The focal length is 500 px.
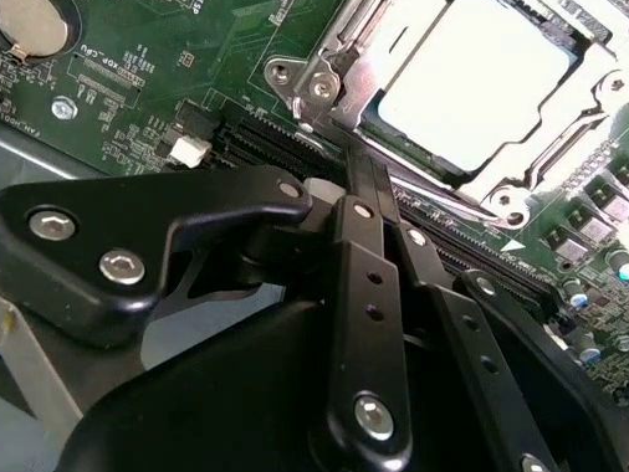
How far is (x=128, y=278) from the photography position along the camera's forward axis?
2.81 inches

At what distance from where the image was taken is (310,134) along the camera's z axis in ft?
0.507

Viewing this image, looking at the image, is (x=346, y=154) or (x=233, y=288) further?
(x=346, y=154)

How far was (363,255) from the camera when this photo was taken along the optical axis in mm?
97

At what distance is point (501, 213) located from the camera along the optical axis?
164 millimetres

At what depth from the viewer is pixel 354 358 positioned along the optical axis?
0.071 meters

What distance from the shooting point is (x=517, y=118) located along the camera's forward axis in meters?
0.142

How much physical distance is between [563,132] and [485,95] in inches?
1.13

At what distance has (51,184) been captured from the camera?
80mm

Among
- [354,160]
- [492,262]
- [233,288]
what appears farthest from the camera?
[492,262]

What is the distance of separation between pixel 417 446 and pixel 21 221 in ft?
0.213

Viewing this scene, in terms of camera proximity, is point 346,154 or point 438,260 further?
point 346,154

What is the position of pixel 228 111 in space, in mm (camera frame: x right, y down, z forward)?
(-26, -38, 148)

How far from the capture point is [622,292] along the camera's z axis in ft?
0.619

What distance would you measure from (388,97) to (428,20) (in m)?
0.023

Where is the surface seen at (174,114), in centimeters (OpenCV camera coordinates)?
(-4.4, -3.8, 15.4)

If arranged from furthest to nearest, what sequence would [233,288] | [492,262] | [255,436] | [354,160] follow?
[492,262] → [354,160] → [233,288] → [255,436]

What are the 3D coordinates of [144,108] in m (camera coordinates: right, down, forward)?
(-0.053, -0.040, 0.153)

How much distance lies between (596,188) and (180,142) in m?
0.134

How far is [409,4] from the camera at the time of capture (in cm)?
12.4

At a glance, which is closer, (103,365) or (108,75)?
(103,365)

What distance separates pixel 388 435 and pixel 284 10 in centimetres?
11.4

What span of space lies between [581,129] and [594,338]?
0.102 meters
